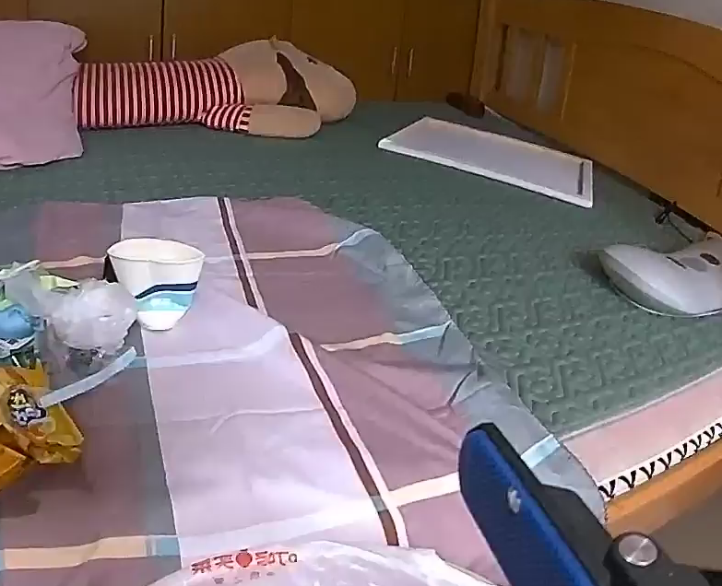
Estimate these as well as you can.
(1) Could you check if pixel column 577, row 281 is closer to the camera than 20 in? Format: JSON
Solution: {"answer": false}
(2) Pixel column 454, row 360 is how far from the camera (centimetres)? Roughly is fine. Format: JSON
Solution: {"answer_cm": 58}
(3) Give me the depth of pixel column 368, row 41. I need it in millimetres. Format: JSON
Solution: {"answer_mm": 1677}
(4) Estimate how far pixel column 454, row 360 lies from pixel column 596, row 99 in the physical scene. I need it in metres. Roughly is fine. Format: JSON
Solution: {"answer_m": 1.17}
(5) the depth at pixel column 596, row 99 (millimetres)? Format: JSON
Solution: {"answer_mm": 1421}
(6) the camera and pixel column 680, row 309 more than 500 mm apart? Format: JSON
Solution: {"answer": true}
